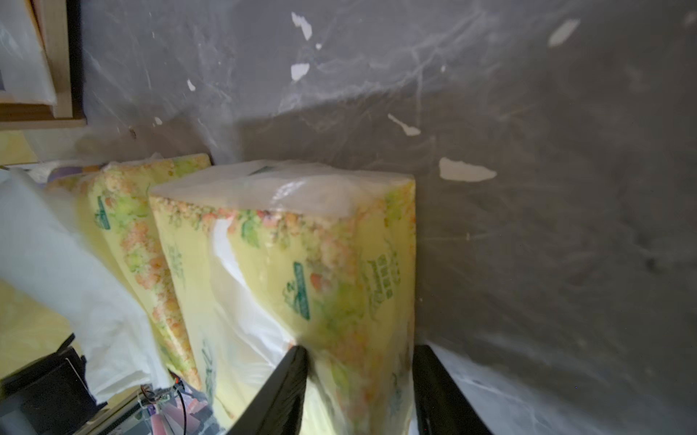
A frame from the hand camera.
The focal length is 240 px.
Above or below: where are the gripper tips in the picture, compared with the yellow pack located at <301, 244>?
below
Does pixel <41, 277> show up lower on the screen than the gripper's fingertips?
no
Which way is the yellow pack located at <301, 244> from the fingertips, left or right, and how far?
1.5 cm to the left
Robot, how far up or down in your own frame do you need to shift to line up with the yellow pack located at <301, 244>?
5.2 cm up
